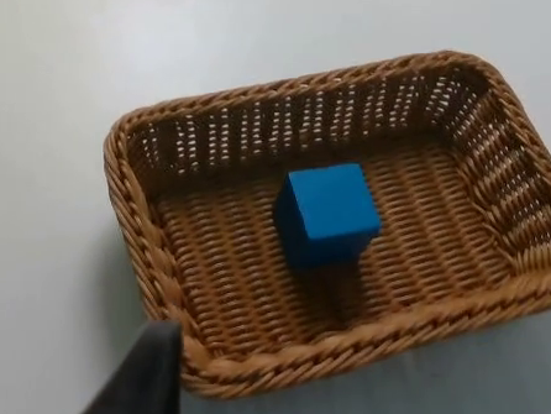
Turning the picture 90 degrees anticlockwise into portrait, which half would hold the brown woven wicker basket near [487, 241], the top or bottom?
Top
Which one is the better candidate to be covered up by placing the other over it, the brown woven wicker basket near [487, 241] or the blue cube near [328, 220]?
The blue cube
